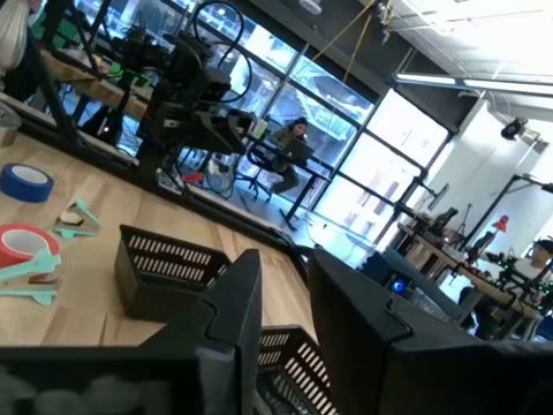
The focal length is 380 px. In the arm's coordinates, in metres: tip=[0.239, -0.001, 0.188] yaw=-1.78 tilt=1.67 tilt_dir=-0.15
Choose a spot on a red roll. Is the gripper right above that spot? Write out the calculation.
Red roll: at (17, 241)
Where the gripper would land: below the image
Error right in the image ≈ -0.180 m
Error up in the image ≈ 0.240 m
Image right, in the arm's axes = (cos(yaw), sin(yaw)) = (cos(-1.78), sin(-1.78)) = (-0.208, -0.978)
Image up, in the arm's axes = (-sin(yaw), cos(yaw)) = (0.978, -0.208)
Move = error right * image right + error up * image up = -0.180 * (-0.208, -0.978) + 0.240 * (0.978, -0.208) = (0.272, 0.126) m
Goal = tip + move = (0.239, -0.001) + (0.272, 0.126) = (0.511, 0.125) m
Distance to move = sqrt(0.272^2 + 0.126^2) = 0.300 m
Lined up (within 0.02 m)? 0.300 >= 0.02, so no
